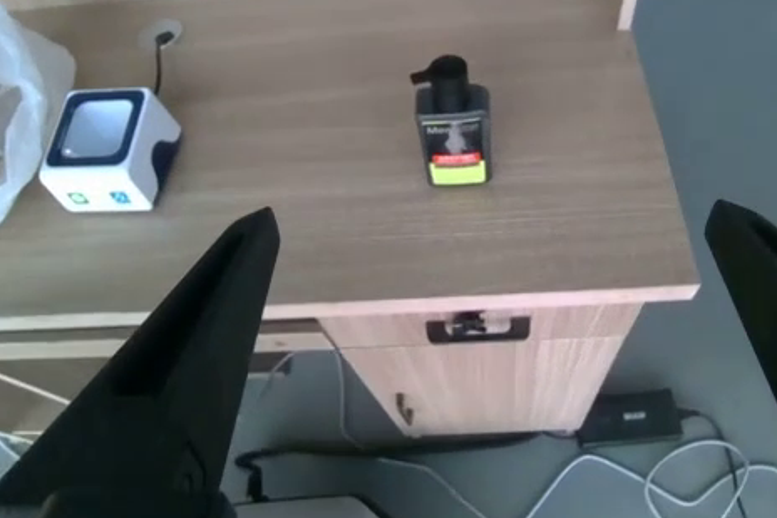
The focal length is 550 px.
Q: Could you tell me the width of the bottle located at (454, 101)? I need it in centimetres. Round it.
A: ~6 cm
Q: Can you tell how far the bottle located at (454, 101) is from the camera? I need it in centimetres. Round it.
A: ~44 cm
